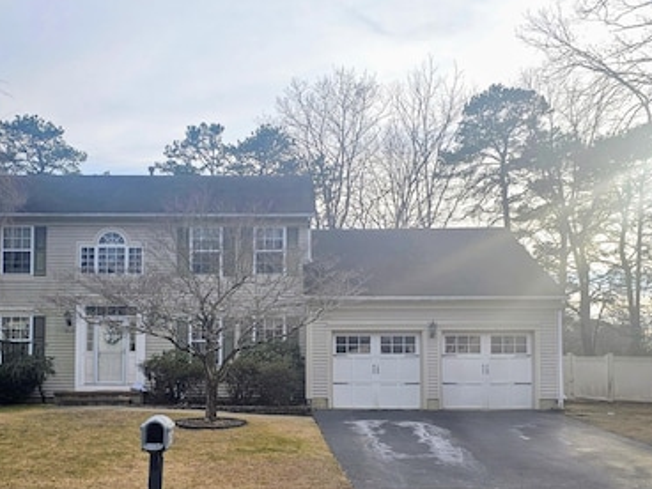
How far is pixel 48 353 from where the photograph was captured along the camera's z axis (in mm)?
19598

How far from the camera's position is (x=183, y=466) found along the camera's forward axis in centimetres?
1042

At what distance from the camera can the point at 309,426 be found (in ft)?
49.2

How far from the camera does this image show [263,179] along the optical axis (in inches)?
913

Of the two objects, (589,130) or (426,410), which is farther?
(589,130)

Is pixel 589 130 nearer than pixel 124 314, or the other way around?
pixel 124 314

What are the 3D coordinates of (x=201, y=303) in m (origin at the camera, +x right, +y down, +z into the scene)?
(-2.42, 1.15, 14.09)

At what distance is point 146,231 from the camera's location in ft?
66.5

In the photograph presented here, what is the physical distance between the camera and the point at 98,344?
1983cm

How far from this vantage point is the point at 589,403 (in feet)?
72.0

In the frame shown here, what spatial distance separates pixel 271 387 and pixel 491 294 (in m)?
6.02

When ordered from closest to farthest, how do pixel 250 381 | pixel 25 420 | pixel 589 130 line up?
pixel 25 420, pixel 250 381, pixel 589 130

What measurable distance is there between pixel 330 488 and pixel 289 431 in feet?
15.1

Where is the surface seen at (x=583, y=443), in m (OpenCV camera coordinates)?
(4.69, 3.64, 13.74)

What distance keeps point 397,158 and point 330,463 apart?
957 inches

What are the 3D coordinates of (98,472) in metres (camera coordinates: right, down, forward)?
(-3.17, 3.16, 10.05)

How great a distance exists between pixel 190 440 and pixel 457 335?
873 cm

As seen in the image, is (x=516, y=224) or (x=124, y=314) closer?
(x=124, y=314)

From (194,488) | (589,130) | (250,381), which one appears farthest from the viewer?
(589,130)

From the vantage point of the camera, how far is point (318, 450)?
39.6 feet

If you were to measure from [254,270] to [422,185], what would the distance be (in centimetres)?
1764

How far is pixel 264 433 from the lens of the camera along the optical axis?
1344cm

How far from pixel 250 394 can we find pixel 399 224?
16.9 m
